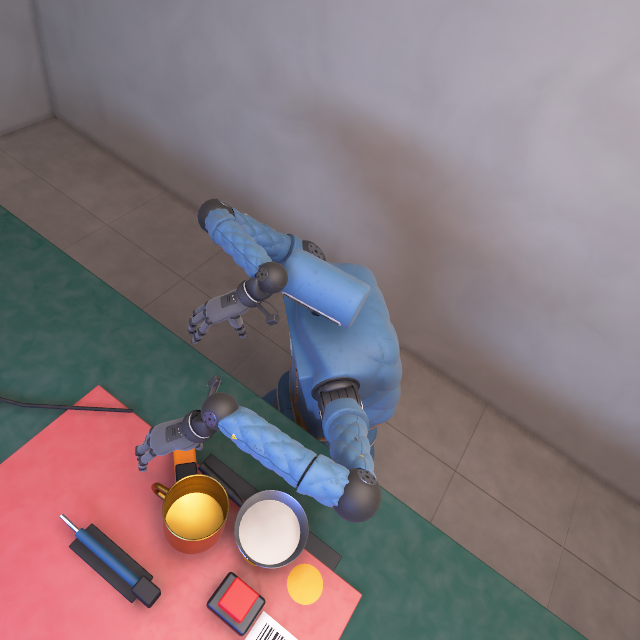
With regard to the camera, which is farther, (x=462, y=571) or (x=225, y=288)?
(x=225, y=288)

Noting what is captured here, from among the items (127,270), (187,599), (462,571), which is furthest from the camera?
(127,270)

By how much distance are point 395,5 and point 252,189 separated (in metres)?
1.145

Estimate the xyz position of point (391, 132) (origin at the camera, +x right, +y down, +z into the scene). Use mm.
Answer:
(283, -742, 1942)

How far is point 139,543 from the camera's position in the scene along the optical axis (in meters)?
1.062

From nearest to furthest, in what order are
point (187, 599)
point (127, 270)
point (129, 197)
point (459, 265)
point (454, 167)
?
point (187, 599)
point (454, 167)
point (459, 265)
point (127, 270)
point (129, 197)

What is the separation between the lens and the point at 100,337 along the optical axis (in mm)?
1349

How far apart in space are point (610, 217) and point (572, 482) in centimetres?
134.4

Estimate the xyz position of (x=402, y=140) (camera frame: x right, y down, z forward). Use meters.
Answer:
(0.326, -0.709, 1.936)

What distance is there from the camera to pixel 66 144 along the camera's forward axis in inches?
117.83

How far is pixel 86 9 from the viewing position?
8.031 ft

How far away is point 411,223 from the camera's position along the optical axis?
2.140 m

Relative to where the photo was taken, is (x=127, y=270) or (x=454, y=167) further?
(x=127, y=270)

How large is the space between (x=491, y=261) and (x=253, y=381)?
1181mm

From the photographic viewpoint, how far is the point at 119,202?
110.20 inches

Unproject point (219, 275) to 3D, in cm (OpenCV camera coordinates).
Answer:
(-54.1, -24.0, 264.2)

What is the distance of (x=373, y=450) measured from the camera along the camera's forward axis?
2.027 metres

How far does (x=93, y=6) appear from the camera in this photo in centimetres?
241.1

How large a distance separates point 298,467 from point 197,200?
7.568 ft

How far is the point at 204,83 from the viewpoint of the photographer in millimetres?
2313

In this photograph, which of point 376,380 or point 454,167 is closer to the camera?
point 376,380

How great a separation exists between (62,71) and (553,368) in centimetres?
308.8

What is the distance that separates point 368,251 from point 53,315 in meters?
1.438
